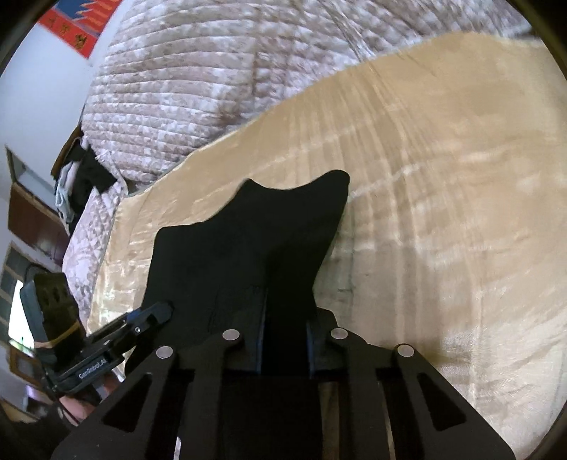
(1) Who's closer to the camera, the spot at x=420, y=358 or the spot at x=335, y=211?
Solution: the spot at x=420, y=358
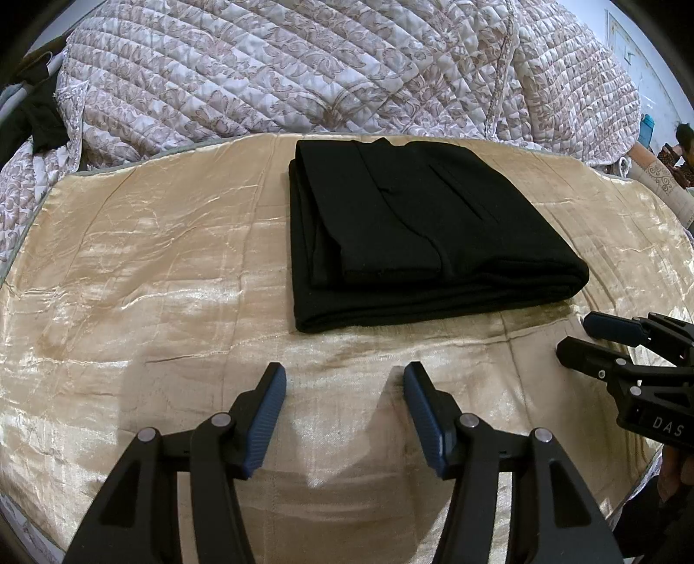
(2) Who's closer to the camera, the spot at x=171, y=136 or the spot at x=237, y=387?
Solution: the spot at x=237, y=387
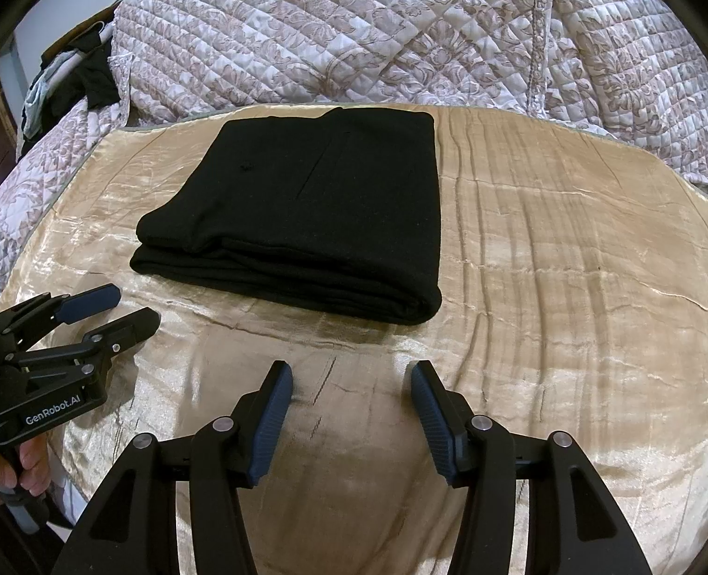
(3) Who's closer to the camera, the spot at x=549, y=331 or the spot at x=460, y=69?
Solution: the spot at x=549, y=331
